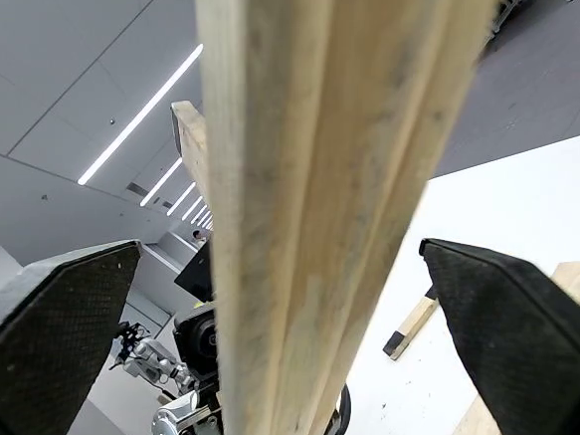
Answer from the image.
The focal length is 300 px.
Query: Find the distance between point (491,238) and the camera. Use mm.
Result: Around 428 mm.
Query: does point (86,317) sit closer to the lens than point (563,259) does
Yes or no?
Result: Yes.
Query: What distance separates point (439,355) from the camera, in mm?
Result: It's about 361 mm away.
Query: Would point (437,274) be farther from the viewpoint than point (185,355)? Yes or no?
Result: No.
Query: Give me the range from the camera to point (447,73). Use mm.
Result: Depth: 71 mm.
